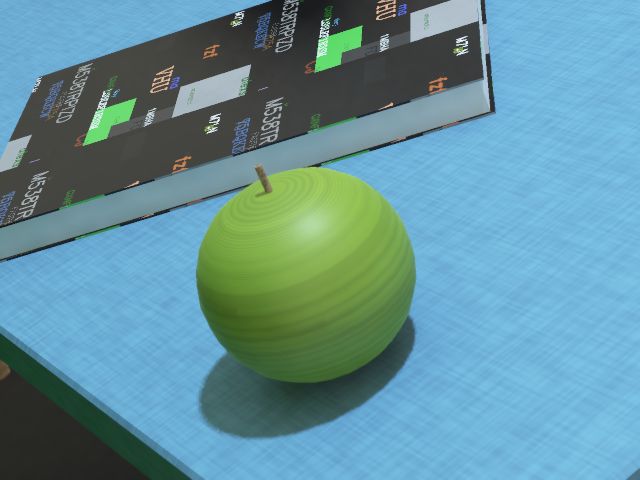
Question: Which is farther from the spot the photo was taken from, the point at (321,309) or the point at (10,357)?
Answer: the point at (10,357)

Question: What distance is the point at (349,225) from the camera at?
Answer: ~49.4 cm

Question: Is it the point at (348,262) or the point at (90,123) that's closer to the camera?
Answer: the point at (348,262)

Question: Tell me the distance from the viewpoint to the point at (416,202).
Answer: ~60.8 cm

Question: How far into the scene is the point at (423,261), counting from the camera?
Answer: ~57.0 cm

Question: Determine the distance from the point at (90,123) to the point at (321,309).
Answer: ~29.4 cm

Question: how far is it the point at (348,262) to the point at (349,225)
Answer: ~1.2 cm

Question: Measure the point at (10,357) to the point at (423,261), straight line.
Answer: ~19.6 cm

